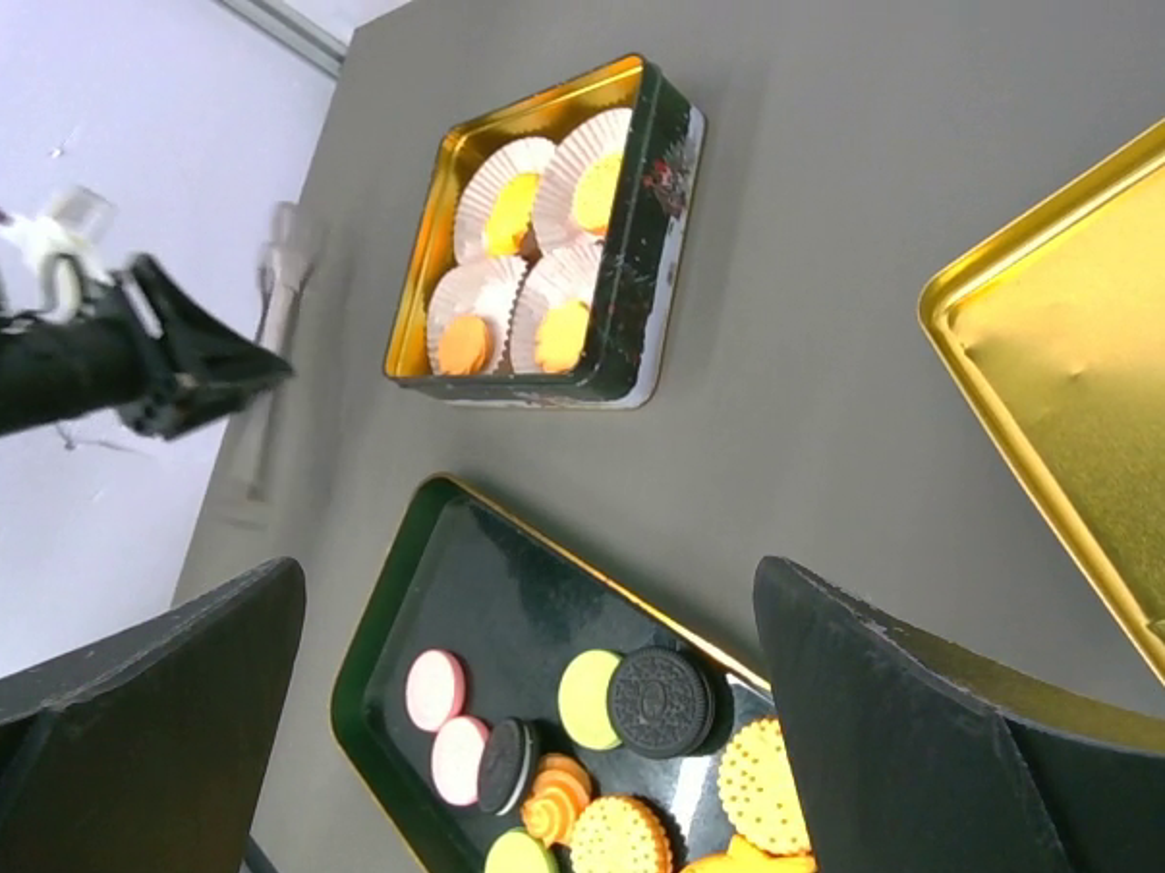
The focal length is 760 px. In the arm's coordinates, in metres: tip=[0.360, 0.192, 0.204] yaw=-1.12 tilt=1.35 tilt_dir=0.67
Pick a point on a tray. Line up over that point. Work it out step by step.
Tray: pixel (1042, 319)
Where the gripper would land: (879, 669)
Error right in the picture ≈ 0.079 m
Error up in the picture ≈ 0.114 m
Picture right, in the arm's axes = (cos(yaw), sin(yaw)) = (cos(-1.12), sin(-1.12)) = (0.436, -0.900)
Picture up, in the arm's axes = (-sin(yaw), cos(yaw)) = (0.900, 0.436)
Move = error right · picture right + error up · picture up = 0.079 · (0.436, -0.900) + 0.114 · (0.900, 0.436) = (0.137, -0.021) m
Goal = tip + move = (0.360, 0.192) + (0.137, -0.021) = (0.497, 0.171) m
Distance to move = √(0.137² + (-0.021)²) = 0.139 m
Lined up to begin with (within 0.02 m)? 0.139 ≥ 0.02, so no
